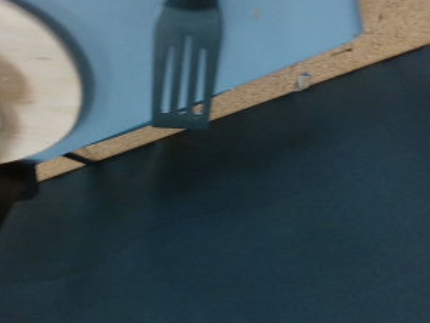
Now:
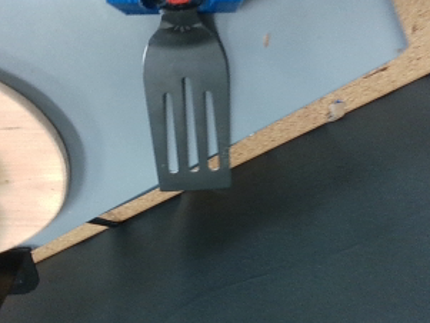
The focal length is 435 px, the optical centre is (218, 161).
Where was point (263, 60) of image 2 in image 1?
[249, 30]
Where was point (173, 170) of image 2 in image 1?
[164, 110]
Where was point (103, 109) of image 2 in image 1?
[116, 52]
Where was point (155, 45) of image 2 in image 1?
[168, 5]
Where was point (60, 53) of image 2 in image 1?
[88, 1]
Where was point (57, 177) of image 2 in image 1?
[73, 103]
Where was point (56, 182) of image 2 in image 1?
[71, 107]
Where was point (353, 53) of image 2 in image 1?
[318, 34]
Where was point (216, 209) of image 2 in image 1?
[186, 156]
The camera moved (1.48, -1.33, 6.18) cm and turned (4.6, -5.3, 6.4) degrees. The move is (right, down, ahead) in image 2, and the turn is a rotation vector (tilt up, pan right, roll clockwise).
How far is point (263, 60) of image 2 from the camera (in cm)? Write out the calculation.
Same point in image 1: (249, 30)
Lens distortion: small
With the camera's turn undone = (249, 30) rotated by (-4.6, 5.3, -6.4) degrees = (276, 61)
Shift in x = 276 − 263 = 13 px
Pixels from centre = 276 − 218 = 58 px
Depth = (focal length × move right − pixels from centre × move ahead) / shift = (435 × 1.48 − 58 × 6.18) / 13 = (643.8 − 358.44) / 13 = 285.36 / 13 = 22.0 cm
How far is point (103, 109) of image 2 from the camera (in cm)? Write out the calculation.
Same point in image 1: (116, 52)
Lens distortion: small
With the camera's turn undone = (116, 52) rotated by (-4.6, 5.3, -6.4) degrees = (150, 99)
Shift in x = 150 − 103 = 47 px
Pixels from centre = 150 − 218 = -68 px
Depth = (focal length × move right − pixels from centre × move ahead) / shift = (435 × 1.48 − (-68) × 6.18) / 47 = (643.8 − (-420.24)) / 47 = 1064.04 / 47 = 22.6 cm
